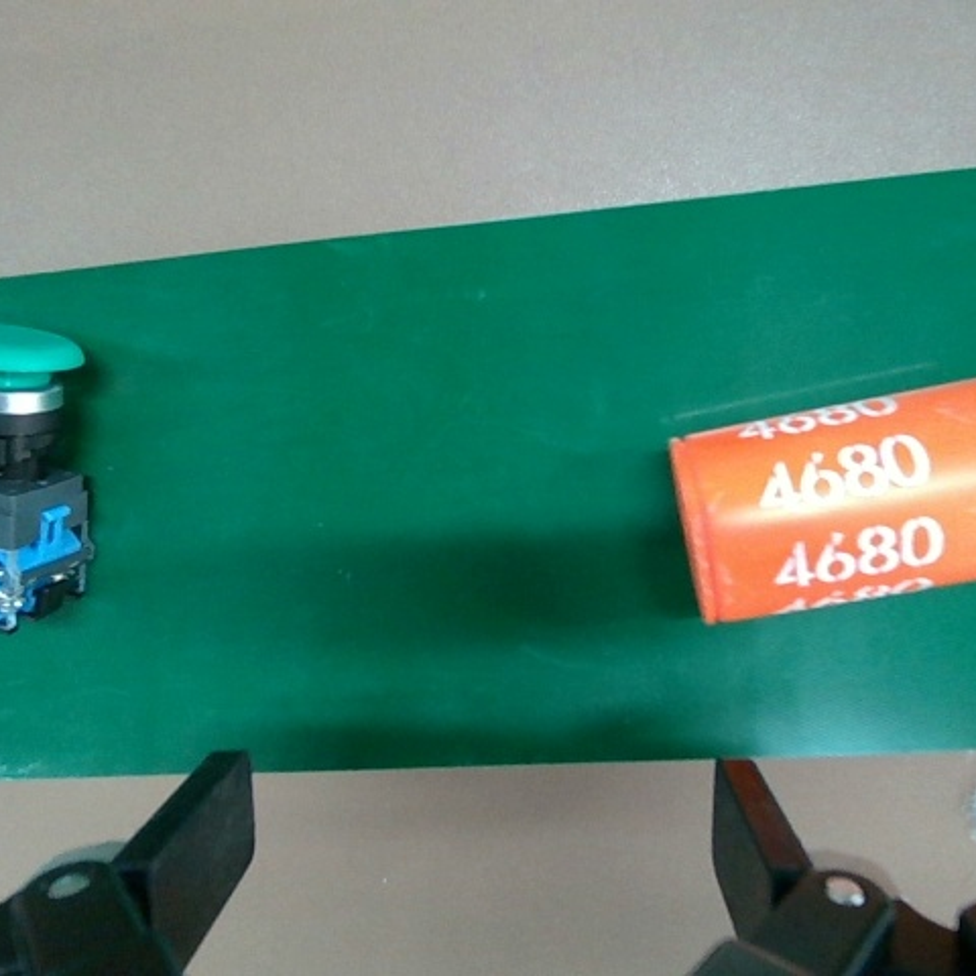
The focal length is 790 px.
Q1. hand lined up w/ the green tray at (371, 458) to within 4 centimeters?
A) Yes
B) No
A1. B)

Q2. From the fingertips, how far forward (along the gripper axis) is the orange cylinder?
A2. 1.4 centimeters

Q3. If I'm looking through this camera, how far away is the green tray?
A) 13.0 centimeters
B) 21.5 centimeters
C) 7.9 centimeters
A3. B)

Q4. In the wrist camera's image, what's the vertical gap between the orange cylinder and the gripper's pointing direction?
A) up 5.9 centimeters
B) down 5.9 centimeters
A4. A)

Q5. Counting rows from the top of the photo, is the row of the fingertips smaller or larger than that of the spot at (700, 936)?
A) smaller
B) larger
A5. A)

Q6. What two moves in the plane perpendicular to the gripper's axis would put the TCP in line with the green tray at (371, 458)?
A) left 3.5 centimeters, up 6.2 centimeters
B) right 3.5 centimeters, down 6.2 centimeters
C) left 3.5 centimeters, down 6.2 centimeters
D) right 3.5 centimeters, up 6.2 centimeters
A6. A)

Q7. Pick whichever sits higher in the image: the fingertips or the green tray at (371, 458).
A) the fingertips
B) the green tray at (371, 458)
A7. B)

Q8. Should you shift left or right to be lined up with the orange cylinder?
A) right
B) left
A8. A)

